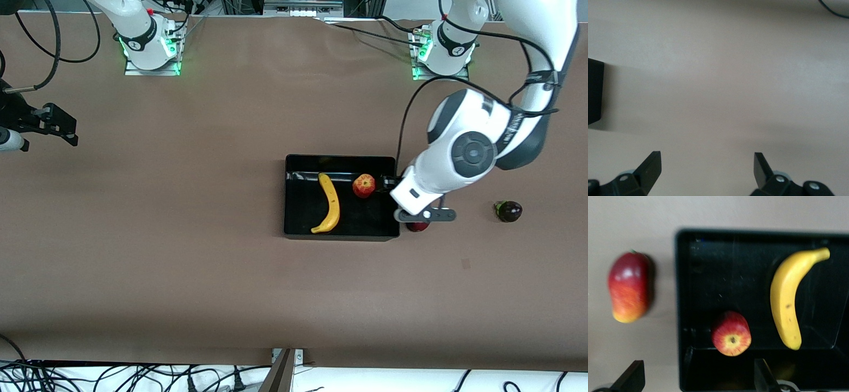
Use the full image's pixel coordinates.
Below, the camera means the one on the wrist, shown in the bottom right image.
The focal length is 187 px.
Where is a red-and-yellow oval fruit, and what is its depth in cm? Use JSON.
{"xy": [629, 287], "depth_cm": 27.3}
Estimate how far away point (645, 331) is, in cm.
35.8
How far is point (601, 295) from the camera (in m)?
0.33
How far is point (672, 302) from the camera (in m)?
0.34
